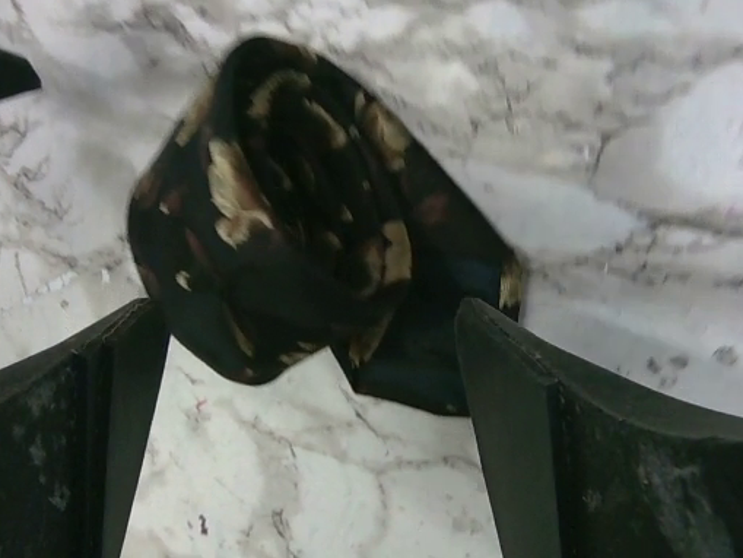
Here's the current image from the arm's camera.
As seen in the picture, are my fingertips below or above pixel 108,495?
above
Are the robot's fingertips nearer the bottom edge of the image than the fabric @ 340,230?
yes
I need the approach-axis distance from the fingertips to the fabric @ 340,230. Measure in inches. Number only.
1.7
